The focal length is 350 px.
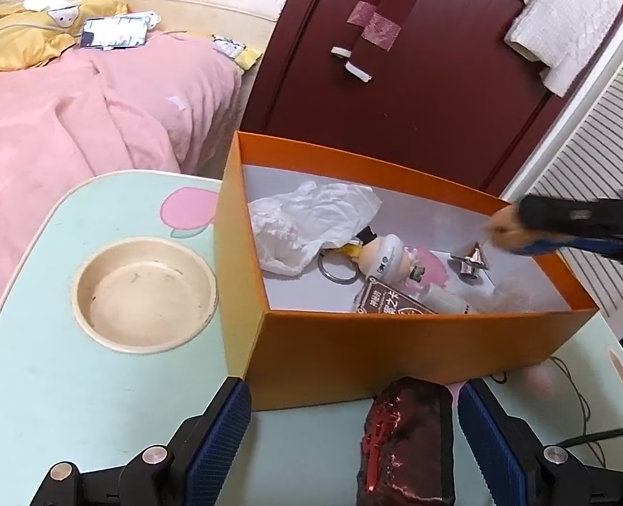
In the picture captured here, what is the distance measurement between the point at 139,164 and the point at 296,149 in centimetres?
24.5

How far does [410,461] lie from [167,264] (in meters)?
0.167

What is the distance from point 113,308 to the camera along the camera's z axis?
0.167 metres

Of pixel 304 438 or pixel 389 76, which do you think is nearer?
pixel 304 438

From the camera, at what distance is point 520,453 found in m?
0.062

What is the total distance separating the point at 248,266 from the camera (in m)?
0.114

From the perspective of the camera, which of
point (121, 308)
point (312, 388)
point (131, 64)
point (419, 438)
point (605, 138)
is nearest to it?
point (419, 438)

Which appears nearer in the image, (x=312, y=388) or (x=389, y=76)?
(x=312, y=388)

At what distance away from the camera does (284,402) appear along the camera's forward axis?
0.137 m

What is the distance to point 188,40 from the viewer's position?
2.046 feet

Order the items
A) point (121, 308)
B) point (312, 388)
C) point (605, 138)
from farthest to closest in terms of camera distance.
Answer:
point (605, 138) > point (121, 308) > point (312, 388)

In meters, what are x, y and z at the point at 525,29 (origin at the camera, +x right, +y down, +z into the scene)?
(0.492, -0.570, 0.613)

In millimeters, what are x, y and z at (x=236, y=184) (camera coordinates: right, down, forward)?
(-33, -30, 148)

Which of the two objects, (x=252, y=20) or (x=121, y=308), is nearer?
(x=121, y=308)

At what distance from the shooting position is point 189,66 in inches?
21.36

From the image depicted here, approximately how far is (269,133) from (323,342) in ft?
2.952

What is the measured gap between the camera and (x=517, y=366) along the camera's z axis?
0.204 meters

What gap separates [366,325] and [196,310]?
4.14 inches

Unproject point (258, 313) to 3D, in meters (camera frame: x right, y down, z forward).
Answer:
(-0.015, 0.017, 0.098)

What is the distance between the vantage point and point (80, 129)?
1.080ft

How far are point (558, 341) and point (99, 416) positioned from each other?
271mm

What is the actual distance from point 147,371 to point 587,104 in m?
1.127

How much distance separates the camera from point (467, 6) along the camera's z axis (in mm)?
652
